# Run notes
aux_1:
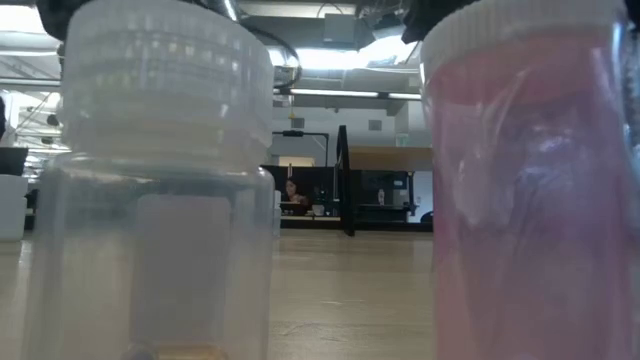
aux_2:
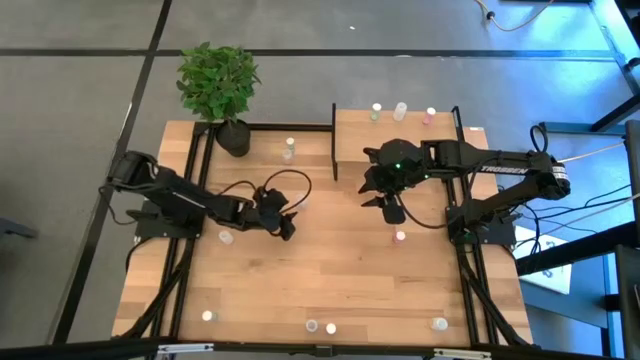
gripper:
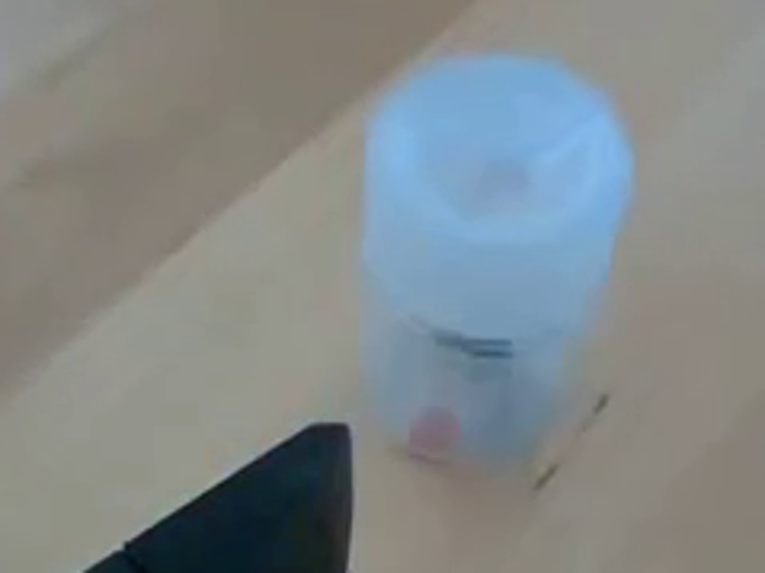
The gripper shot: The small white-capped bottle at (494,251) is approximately 32 mm in width.
